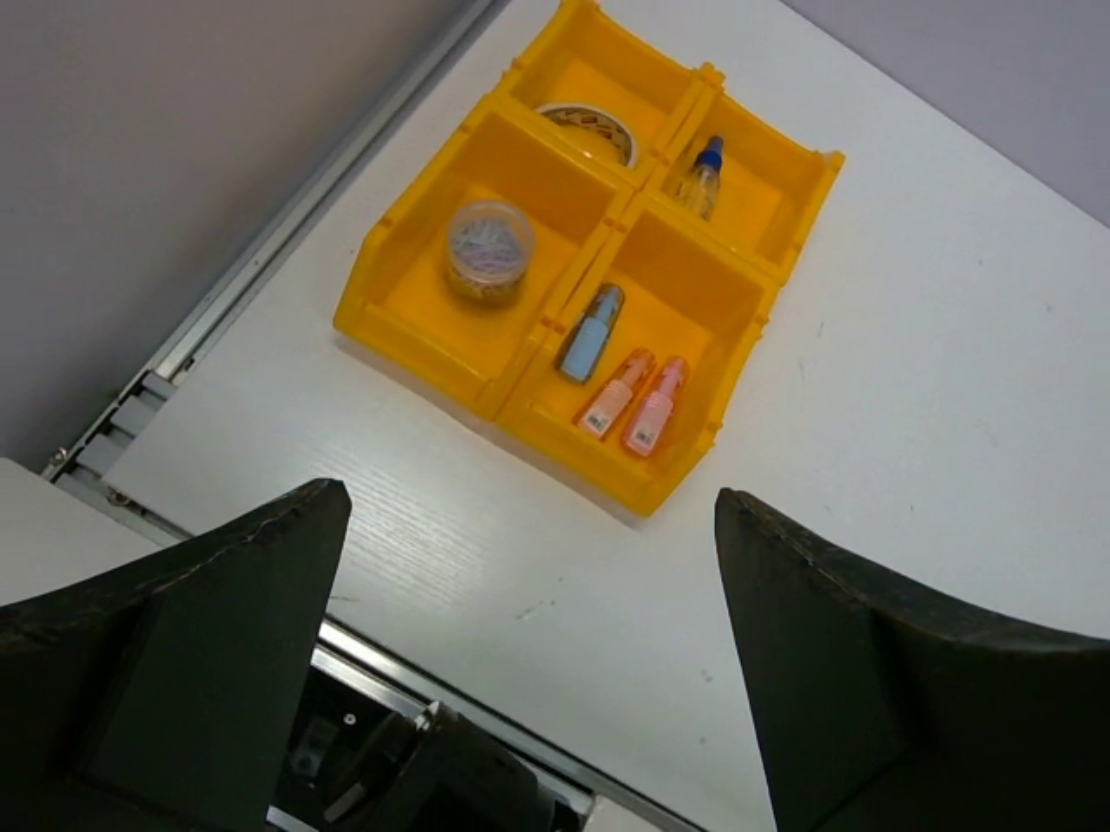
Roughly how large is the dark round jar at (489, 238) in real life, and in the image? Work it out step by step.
Physical size ≈ 6.7 cm
Edges: (489, 200), (489, 302)
Size in pixels = 302 − 200 = 102 px
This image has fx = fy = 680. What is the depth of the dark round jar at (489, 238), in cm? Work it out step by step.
Depth = focal length × physical size ÷ size in pixels = 680 × 6.7 ÷ 102 = 44.7 cm
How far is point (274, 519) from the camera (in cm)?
11.6
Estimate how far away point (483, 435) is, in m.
0.464
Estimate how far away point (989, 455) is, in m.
0.571
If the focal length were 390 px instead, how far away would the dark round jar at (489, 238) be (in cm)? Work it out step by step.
Depth = focal length × physical size ÷ size in pixels = 390 × 6.7 ÷ 102 = 25.6 cm
